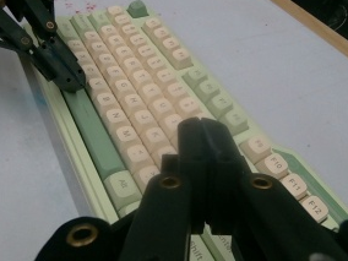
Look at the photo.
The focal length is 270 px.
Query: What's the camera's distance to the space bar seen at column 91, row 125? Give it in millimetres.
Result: 196
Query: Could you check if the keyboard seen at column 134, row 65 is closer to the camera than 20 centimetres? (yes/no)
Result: no
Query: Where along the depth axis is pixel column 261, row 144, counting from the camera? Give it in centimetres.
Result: 19.8
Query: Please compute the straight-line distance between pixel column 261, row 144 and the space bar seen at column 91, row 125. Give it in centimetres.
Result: 12.7
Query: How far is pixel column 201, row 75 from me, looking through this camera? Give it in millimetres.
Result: 237
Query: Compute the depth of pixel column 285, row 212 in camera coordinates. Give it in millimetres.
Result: 61
